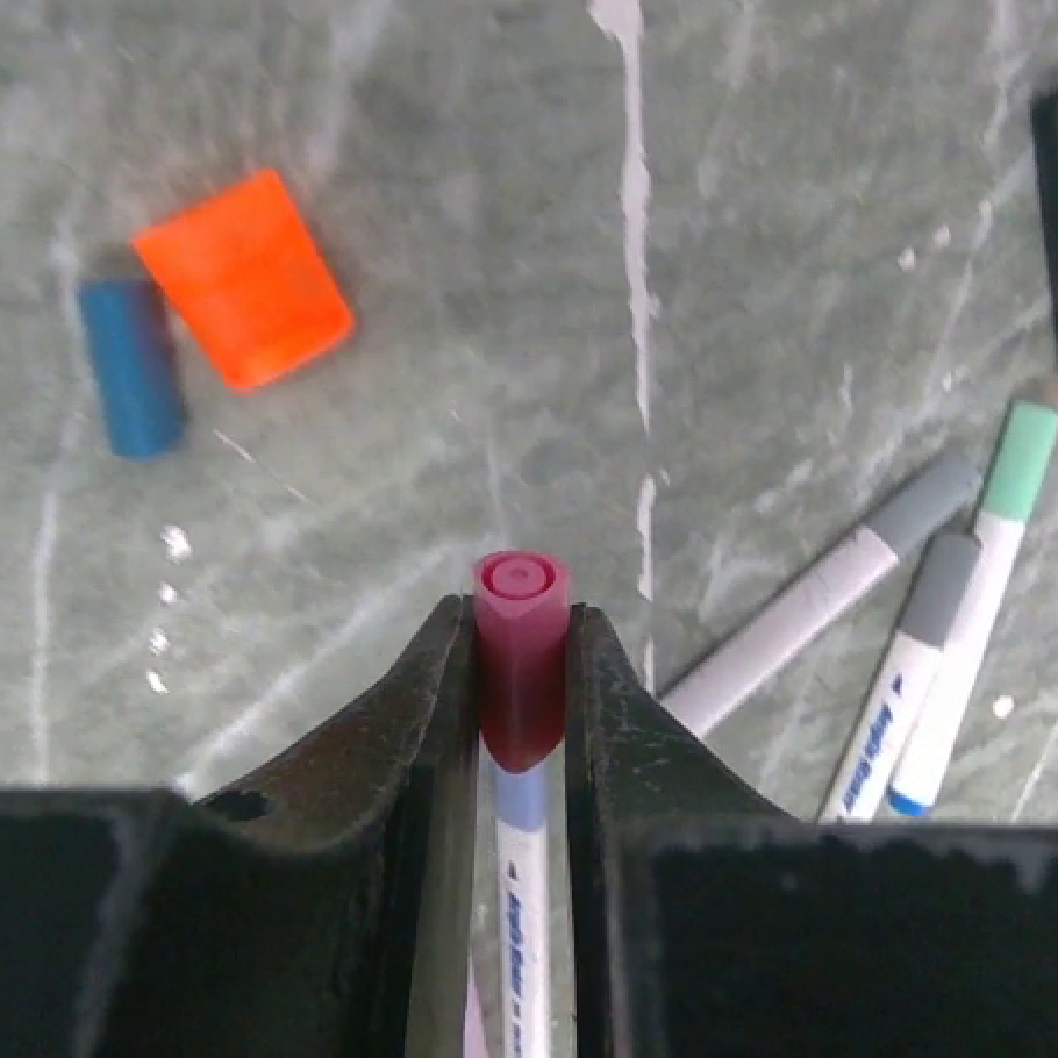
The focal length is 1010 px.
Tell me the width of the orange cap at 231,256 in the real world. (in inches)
It measures about 1.0 in.
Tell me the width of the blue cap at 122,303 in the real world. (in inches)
It measures about 0.5 in.
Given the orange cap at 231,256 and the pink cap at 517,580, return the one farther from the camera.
The orange cap is further.
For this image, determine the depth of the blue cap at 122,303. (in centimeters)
It's 17.1 cm away.
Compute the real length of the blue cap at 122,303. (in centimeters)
About 3.1 cm, I think.
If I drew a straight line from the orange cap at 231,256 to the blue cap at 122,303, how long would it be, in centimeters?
Roughly 2.1 cm in a straight line.
